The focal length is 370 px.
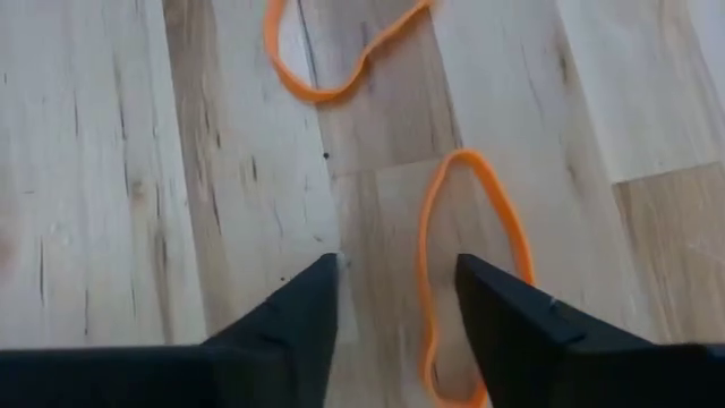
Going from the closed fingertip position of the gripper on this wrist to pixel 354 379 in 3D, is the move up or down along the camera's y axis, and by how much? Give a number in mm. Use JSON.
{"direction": "down", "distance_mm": 27}

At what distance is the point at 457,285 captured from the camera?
0.10 metres

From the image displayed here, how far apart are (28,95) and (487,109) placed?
0.391 ft

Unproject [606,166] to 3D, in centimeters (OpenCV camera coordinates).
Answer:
(6.7, -1.1, 10.4)

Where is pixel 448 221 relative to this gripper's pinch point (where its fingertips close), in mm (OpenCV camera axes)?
(10, -14, -10)

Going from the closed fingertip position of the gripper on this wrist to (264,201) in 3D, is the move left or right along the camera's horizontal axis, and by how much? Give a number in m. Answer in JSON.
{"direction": "left", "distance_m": 0.038}

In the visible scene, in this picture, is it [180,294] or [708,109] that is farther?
[708,109]

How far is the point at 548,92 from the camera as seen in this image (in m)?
0.10

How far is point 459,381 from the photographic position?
97mm

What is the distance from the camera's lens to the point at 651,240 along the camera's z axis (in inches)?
4.08

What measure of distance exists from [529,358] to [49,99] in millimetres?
126

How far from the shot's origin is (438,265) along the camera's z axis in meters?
0.10

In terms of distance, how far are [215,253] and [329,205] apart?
3.0cm

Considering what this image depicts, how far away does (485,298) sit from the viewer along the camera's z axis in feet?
0.28

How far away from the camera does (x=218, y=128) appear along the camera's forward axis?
9.5 centimetres

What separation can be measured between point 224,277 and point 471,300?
6.1cm

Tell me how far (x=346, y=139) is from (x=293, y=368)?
0.06 m

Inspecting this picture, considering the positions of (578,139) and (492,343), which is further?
(578,139)

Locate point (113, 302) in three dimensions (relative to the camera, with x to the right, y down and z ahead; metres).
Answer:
(-0.060, 0.023, 0.086)

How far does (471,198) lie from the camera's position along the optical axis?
10.0 centimetres

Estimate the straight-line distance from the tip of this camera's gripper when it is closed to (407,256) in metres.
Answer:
0.01

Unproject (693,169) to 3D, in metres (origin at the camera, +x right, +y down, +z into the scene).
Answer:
(0.094, -0.010, 0.106)

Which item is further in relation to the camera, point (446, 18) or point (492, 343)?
point (446, 18)

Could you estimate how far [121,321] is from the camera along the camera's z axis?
0.281ft

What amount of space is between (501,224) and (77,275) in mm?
106
